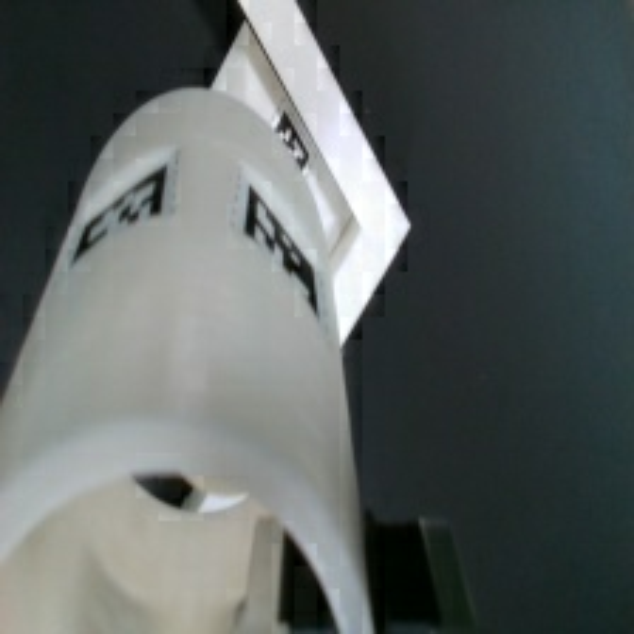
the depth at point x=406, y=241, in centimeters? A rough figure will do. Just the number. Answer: 28
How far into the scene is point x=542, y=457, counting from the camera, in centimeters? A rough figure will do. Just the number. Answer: 32
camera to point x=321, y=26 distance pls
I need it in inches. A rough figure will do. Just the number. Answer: 10
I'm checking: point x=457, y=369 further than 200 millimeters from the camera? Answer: Yes
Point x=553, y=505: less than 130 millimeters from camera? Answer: No
